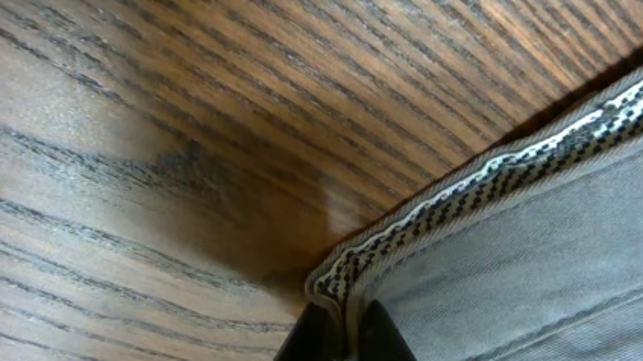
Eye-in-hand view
What distance is the spot at 276,132 from the camera at in cm? Number only. 7.5
Estimate the camera's range to the spot at 593,243. [cm] Number only. 9.7
Tell me how much more distant the spot at 528,340 is than the spot at 611,119. [cm] Number only. 3.3
Give the depth of the spot at 279,219 relative to the camera. [cm] Number only. 8.4
What's the 3D distance the spot at 611,119 to the spot at 528,340 in cm? Number only. 5.7
What's the camera depth reading for the spot at 507,147 in cm? Number only. 8.0
